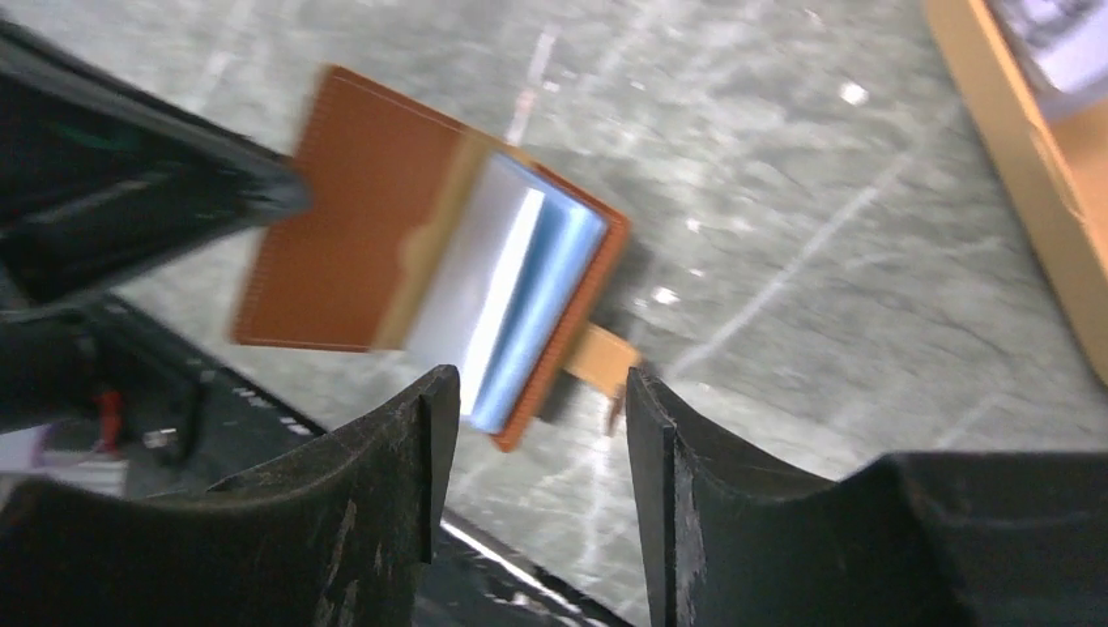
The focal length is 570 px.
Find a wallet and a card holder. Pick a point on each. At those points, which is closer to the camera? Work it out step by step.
Wallet: pixel (444, 260), depth ≈ 22.1 cm
Card holder: pixel (390, 160), depth ≈ 19.7 cm
Depths: 19.7 < 22.1
Answer: card holder
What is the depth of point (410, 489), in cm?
10.2
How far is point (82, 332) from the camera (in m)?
0.338
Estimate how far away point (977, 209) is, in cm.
18.1
